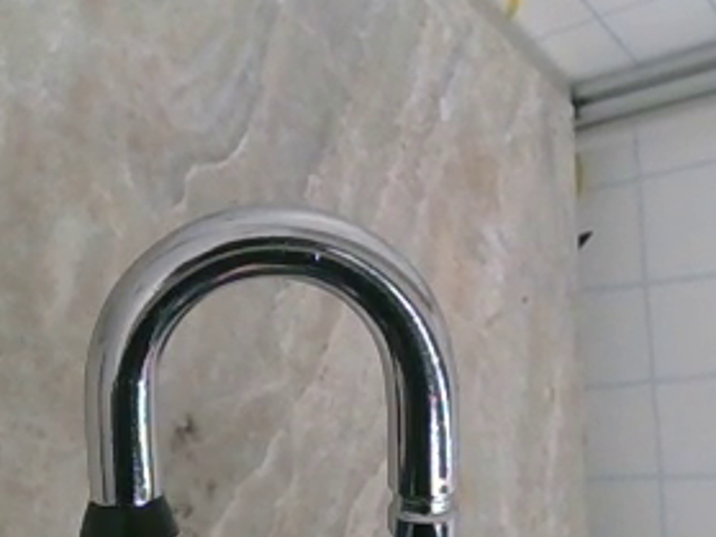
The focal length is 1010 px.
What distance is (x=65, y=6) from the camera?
36.1 cm

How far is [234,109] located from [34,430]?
0.175 meters

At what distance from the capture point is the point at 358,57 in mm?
527

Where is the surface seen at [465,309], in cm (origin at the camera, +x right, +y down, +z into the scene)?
(6.0, 2.4, 57.9)

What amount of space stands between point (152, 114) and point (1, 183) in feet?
0.272

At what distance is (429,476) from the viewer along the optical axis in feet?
0.280

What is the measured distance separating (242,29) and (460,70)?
209mm

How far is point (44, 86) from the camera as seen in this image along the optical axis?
347mm

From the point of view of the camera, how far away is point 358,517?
45.8 centimetres

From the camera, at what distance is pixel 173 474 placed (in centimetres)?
36.5

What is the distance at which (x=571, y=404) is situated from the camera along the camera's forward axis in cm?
68.4

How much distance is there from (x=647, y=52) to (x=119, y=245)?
552 millimetres

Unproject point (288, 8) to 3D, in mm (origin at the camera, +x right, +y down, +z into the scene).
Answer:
(-34, -122, 482)

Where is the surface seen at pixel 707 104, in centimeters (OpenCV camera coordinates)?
(26.4, -12.4, 80.3)

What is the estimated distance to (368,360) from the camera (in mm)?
486

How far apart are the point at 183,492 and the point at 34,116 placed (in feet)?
0.477

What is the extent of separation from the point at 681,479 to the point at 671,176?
0.232m

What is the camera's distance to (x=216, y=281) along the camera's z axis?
0.083m
